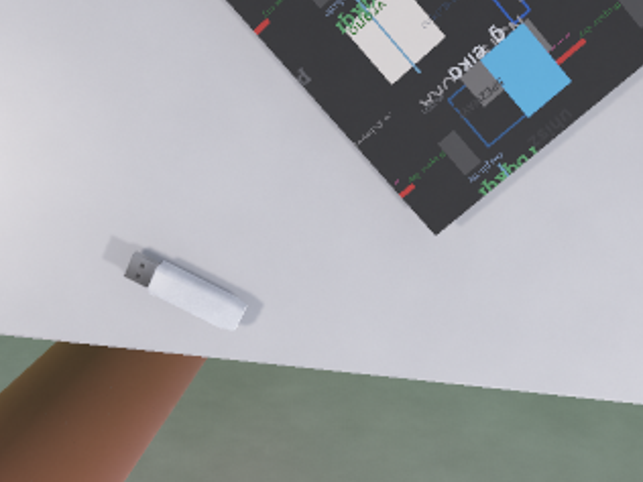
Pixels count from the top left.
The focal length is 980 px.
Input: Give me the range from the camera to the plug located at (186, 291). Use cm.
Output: Around 42.7 centimetres.
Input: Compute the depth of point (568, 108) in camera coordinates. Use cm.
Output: Around 38.1 centimetres.
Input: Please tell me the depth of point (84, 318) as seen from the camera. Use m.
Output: Around 0.448 metres.
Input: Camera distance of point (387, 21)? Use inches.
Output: Around 15.1 inches.
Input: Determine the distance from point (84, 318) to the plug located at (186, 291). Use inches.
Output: Around 2.2 inches.
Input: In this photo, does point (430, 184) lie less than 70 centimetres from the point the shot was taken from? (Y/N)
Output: Y.
